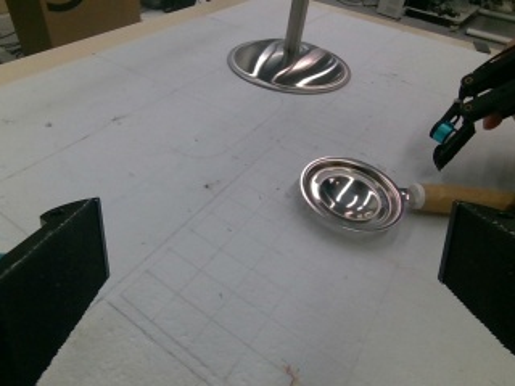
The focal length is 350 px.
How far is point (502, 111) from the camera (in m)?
0.253
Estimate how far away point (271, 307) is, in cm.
18.7
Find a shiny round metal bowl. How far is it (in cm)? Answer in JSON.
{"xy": [350, 193], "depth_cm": 26.3}
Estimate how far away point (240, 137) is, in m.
0.307
